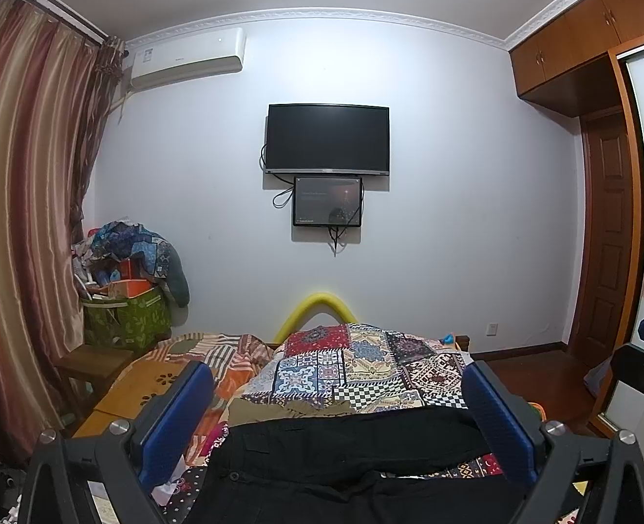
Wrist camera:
**Check if the point at (445,36) is closer to camera than the patchwork quilt at (360,364). Answer in JSON.**
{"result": false}

**whats closer to the camera the wall television at (327,138) or the heaped green box at (126,318)
Answer in JSON.**
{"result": "heaped green box"}

**In this photo, does the black pants at (350,491) lie less than 0.88 m from the point the shot was taken from? Answer in JSON.**
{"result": true}

